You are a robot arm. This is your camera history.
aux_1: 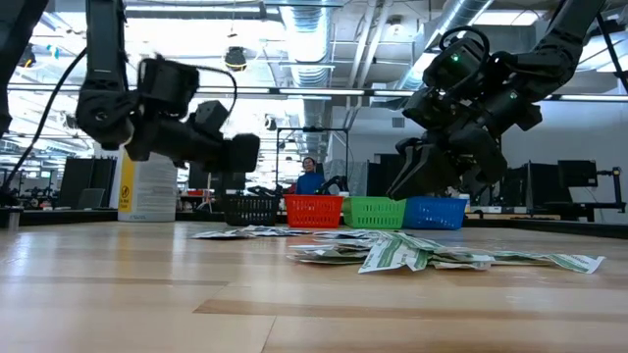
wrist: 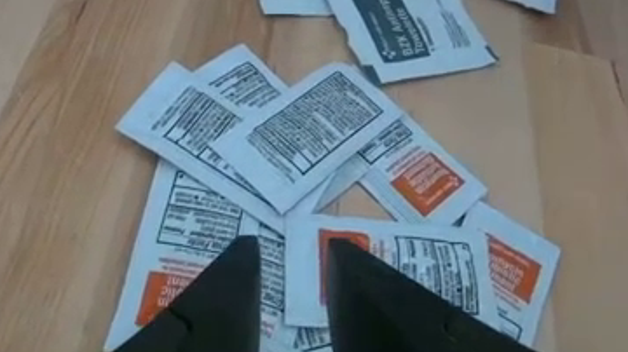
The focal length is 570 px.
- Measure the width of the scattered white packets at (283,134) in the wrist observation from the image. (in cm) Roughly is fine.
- 3 centimetres.
